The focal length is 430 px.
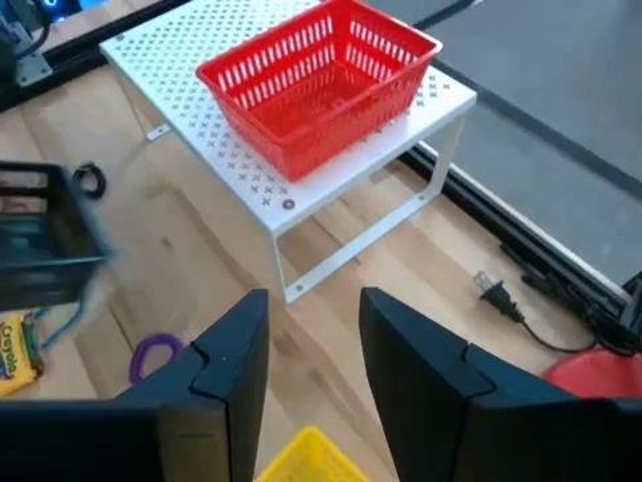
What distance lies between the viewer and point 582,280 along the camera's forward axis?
41.7cm

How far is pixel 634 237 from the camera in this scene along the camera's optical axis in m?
1.460

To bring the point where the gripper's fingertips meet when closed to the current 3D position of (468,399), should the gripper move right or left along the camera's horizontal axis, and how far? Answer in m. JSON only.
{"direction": "right", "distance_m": 0.019}

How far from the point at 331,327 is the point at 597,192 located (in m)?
1.503

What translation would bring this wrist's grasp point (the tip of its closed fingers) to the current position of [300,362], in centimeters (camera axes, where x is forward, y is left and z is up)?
(28.4, 2.0, -9.1)

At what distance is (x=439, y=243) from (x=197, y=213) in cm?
26.6

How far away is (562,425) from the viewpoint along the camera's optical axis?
0.147 ft

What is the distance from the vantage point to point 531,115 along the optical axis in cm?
178.2

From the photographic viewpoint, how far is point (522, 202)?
154.3cm

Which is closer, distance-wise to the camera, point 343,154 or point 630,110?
point 343,154

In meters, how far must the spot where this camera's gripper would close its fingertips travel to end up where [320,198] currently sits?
0.217

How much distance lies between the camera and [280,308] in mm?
423

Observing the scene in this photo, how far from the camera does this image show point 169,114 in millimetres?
378

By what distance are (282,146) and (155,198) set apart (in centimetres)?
27.5

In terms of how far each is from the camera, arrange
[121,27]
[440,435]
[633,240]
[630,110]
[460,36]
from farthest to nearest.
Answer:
[460,36], [630,110], [633,240], [121,27], [440,435]

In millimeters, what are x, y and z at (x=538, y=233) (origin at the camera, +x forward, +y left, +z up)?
(446, -212, 7)

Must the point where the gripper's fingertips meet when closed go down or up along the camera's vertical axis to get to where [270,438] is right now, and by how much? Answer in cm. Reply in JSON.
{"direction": "down", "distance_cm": 14.6}

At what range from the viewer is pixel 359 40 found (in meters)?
0.376

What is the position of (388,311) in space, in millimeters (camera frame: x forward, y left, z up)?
(92, -14, -14)

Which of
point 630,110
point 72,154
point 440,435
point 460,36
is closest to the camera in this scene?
point 440,435

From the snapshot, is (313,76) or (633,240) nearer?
(313,76)

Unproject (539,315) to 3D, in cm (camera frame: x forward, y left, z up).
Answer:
(41.3, -19.8, -6.7)

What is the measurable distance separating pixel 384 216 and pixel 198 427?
0.446 m

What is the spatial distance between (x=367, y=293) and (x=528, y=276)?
1.201 ft

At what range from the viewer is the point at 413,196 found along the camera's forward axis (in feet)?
1.615

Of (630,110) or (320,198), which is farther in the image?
(630,110)

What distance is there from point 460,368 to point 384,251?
0.390 metres
